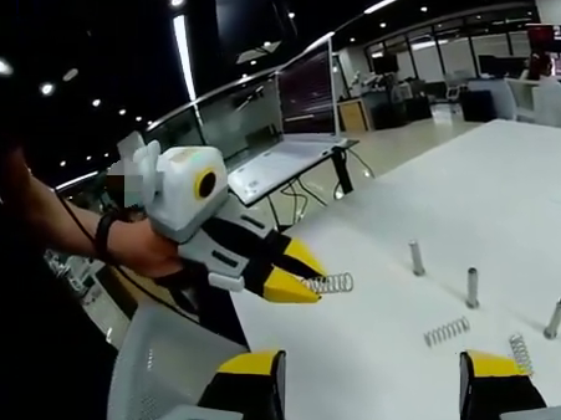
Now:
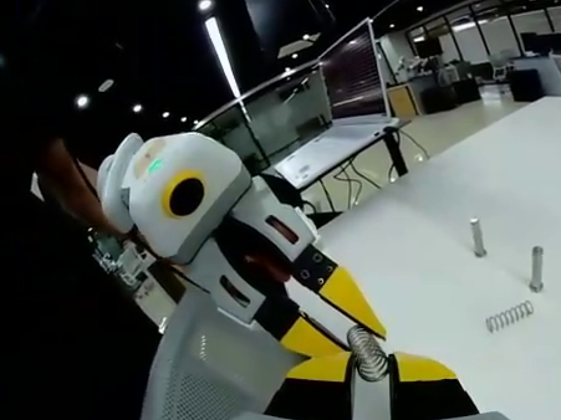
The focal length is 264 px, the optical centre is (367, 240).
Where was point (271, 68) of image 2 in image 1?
[229, 73]
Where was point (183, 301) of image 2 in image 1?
[137, 311]
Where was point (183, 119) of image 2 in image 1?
[138, 119]
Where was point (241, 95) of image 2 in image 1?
[197, 98]
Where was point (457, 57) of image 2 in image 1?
[412, 75]
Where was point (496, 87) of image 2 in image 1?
[448, 106]
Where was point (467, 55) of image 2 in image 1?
[422, 73]
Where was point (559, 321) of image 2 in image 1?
[494, 335]
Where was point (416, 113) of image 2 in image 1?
[365, 129]
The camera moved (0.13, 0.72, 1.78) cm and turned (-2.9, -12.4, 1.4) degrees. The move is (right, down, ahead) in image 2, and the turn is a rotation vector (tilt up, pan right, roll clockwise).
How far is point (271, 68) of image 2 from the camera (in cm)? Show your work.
In image 1: (229, 73)
Lens distortion: too large to triangulate
Estimated depth ≈ 483.0 cm
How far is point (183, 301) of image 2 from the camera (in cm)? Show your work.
In image 1: (137, 311)
Lens distortion: too large to triangulate
Estimated depth ≈ 24.3 cm
